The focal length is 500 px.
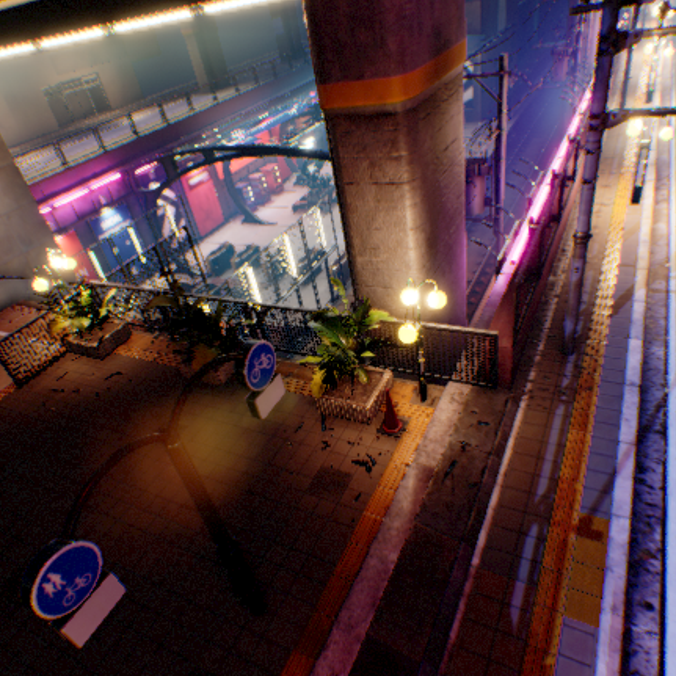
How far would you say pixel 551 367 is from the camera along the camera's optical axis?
30.4ft

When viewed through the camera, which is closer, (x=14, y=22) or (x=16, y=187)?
(x=14, y=22)

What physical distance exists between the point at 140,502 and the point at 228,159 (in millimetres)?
19367

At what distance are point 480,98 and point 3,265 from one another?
135ft

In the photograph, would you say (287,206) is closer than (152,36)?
Yes

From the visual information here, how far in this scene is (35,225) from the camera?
65.2ft

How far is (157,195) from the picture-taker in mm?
27288

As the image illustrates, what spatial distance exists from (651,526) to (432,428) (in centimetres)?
323

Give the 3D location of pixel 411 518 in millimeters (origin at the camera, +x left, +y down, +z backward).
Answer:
(-1014, 2513, -6871)

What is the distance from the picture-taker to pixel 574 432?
26.0 feet

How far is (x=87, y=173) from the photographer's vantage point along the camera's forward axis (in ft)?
85.6

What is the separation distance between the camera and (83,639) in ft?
12.6

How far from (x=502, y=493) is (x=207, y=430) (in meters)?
5.18

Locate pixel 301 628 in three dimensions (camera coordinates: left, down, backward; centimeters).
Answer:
(44, 353, -594)

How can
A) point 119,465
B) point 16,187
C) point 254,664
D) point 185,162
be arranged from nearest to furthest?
point 254,664, point 119,465, point 16,187, point 185,162

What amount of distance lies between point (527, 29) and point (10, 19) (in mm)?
75139

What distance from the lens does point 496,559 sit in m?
6.45

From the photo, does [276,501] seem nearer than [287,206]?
Yes

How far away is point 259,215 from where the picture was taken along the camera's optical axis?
119ft

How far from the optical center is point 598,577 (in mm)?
6042

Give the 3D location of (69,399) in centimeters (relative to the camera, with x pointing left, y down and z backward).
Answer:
(578, 134, -1069)

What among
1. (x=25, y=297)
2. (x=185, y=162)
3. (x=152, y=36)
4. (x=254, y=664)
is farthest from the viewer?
(x=152, y=36)

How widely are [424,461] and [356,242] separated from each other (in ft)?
13.2
